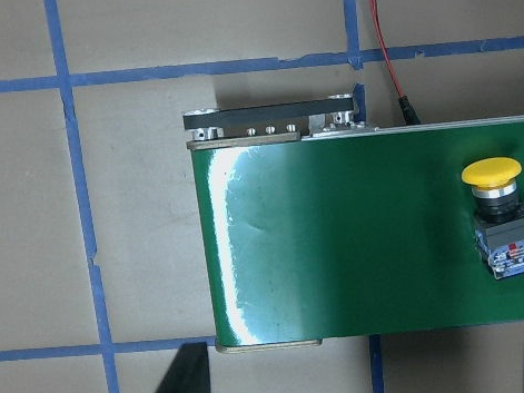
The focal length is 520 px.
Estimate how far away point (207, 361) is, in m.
0.14
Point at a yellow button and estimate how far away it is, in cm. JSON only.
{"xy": [488, 174], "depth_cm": 34.4}
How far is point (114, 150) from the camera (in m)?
0.43
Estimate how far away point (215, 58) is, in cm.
41.8
